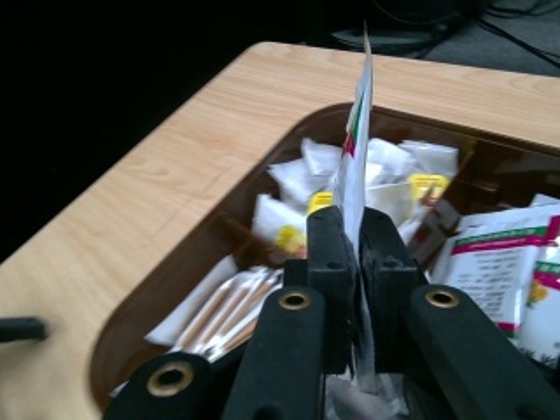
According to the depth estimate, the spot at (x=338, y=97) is 405 millimetres from the camera.
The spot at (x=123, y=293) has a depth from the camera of 341 millimetres.
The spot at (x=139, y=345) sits 242 millimetres from the camera.
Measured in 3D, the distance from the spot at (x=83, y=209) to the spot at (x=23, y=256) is 75 millimetres.
